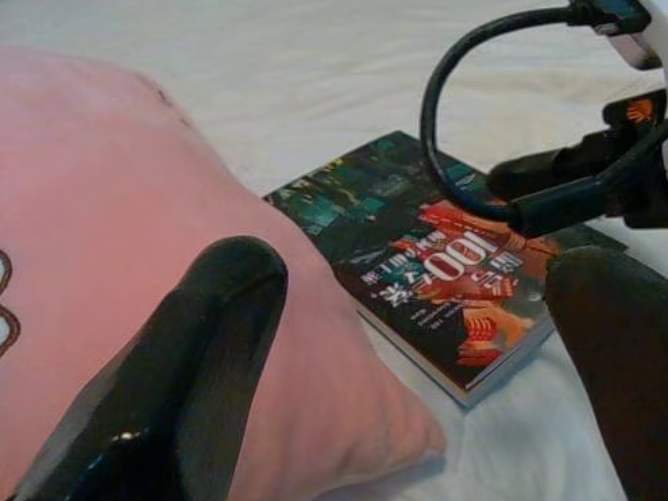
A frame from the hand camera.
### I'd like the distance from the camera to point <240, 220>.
about 24.7 centimetres

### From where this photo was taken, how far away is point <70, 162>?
about 23.8 centimetres

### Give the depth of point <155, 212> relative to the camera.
about 22.7 centimetres

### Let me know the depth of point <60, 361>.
about 17.4 centimetres

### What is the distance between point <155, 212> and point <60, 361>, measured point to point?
about 7.3 centimetres

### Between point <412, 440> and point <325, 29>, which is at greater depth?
point <325, 29>

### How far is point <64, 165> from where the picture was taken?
about 23.6 centimetres

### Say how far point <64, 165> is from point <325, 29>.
about 50.1 centimetres

